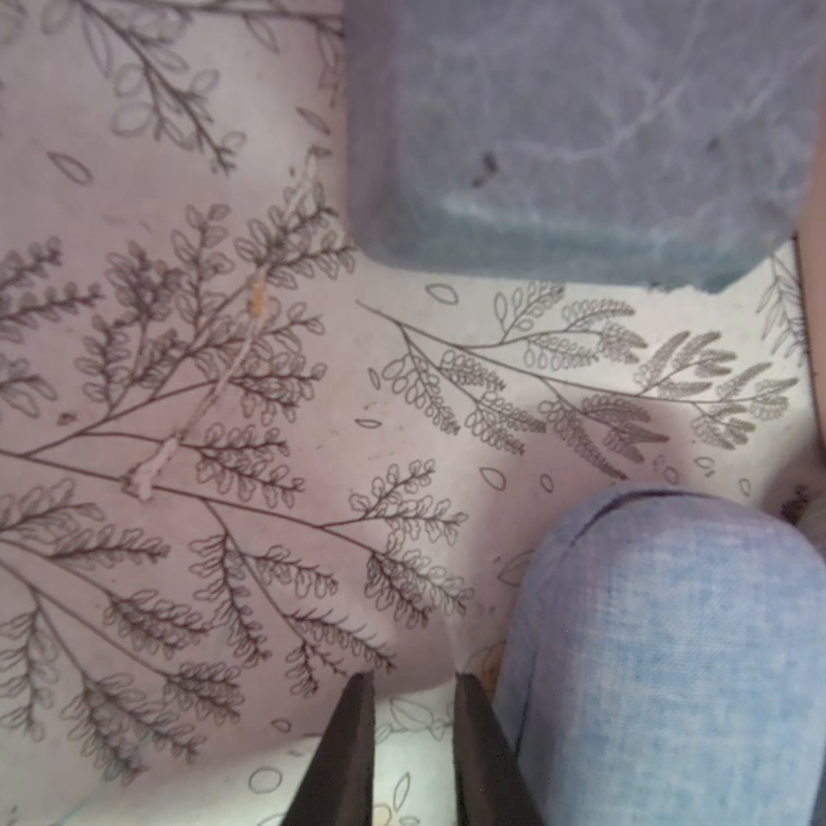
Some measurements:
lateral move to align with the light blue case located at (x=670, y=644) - Right: 4.0 cm
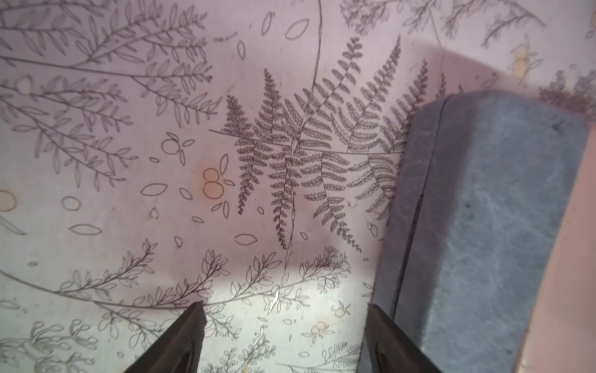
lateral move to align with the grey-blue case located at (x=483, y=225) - Right: 8.0 cm
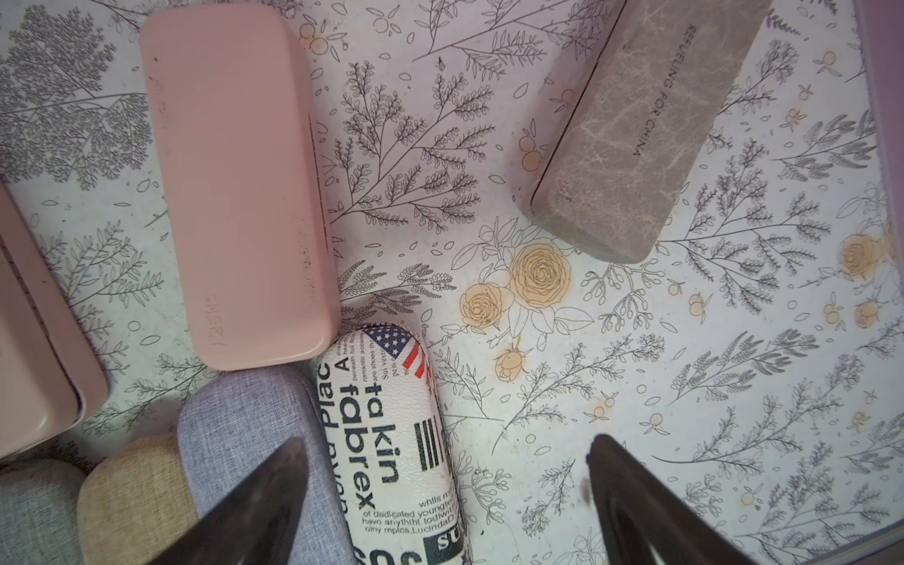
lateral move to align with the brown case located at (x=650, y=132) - Right: 9.7 cm
